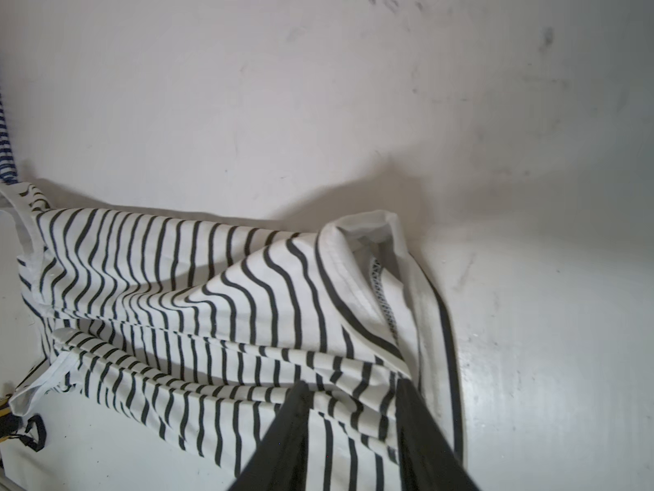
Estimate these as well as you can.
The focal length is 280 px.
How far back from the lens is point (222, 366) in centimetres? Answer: 24.6 centimetres
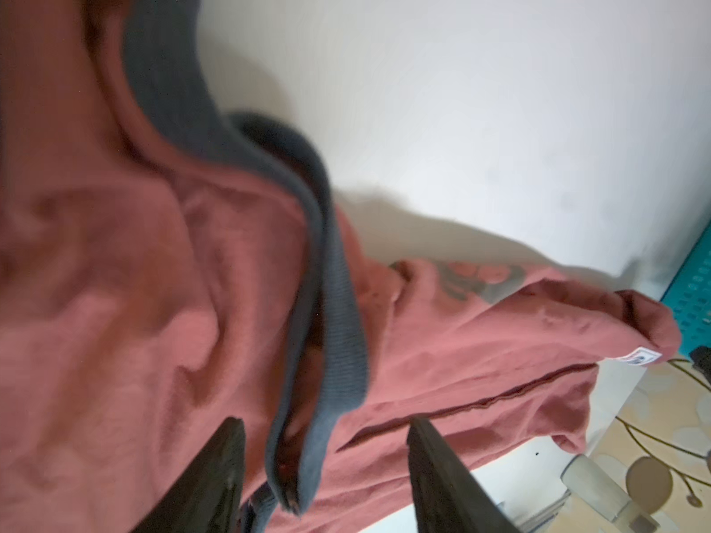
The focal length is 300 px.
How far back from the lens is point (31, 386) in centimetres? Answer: 9.3 centimetres
